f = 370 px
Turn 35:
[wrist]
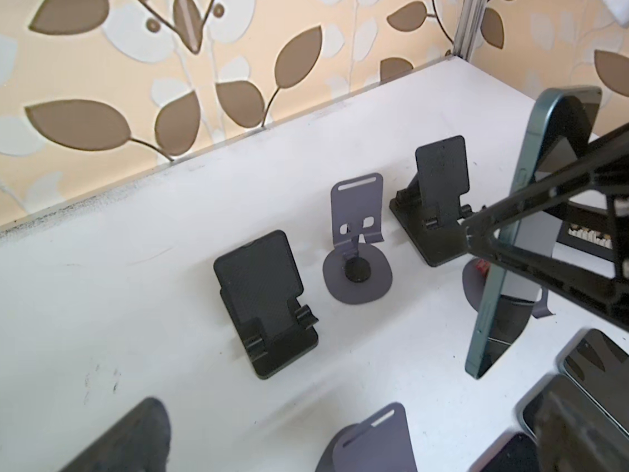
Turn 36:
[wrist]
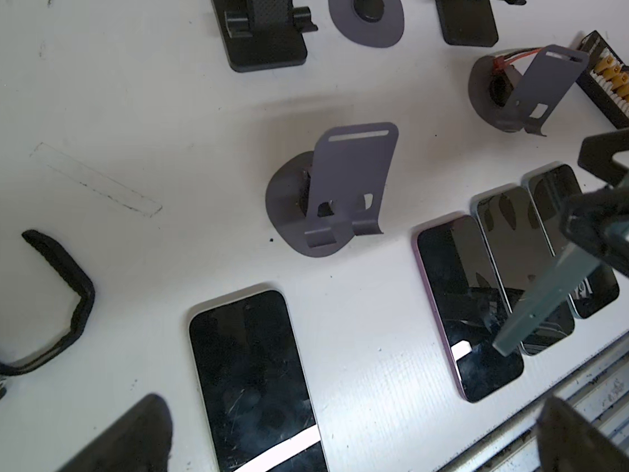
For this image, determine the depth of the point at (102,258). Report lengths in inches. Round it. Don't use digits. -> Eleven inches
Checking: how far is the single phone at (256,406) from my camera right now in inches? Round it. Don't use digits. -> Eleven inches
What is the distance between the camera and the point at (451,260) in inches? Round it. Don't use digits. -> Thirteen inches
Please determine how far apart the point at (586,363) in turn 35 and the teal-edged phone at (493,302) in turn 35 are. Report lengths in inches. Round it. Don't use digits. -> Eleven inches
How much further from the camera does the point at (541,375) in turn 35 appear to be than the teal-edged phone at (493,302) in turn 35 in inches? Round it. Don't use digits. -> Eight inches
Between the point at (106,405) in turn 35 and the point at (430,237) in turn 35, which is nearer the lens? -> The point at (106,405) in turn 35
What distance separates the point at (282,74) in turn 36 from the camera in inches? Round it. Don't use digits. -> Thirteen inches
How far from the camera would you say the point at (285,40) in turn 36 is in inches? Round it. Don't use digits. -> Thirteen inches
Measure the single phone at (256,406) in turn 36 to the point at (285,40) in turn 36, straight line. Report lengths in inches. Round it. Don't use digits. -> Eleven inches
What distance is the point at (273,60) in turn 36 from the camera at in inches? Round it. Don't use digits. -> Thirteen inches
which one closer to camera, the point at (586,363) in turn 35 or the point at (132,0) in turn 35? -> The point at (586,363) in turn 35
